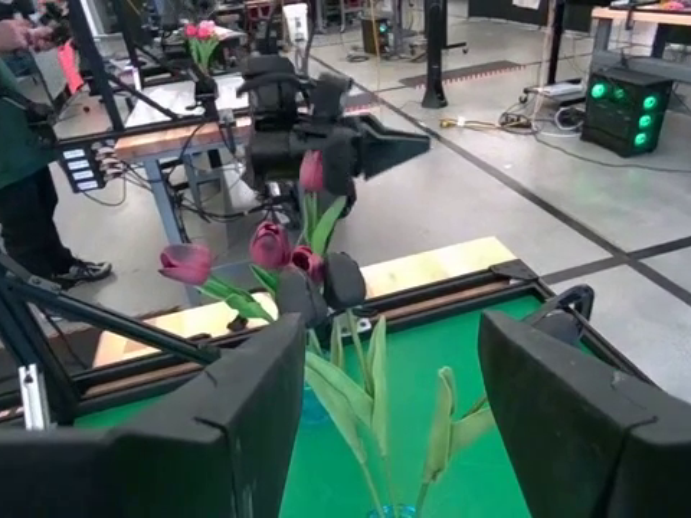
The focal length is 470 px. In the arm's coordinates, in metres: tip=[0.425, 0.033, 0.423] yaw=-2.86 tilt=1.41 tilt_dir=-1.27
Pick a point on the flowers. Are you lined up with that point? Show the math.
Flowers: pixel (303, 259)
Going straight down, the gripper lands: below the image
Offset right in the image ≈ -0.057 m
Offset up in the image ≈ 0.234 m
Image right, in the arm's axes = (cos(yaw), sin(yaw)) = (cos(-2.86), sin(-2.86)) = (-0.961, -0.278)
Image up, in the arm's axes = (-sin(yaw), cos(yaw)) = (0.278, -0.961)
Move = offset right × image right + offset up × image up = -0.057 × (-0.961, -0.278) + 0.234 × (0.278, -0.961) = (0.120, -0.209) m
Goal = tip + move = (0.425, 0.033) + (0.120, -0.209) = (0.545, -0.176) m
Distance to move = √(0.120² + (-0.209)²) = 0.241 m
Lined up (within 0.02 m)? 0.241 ≥ 0.02, so no
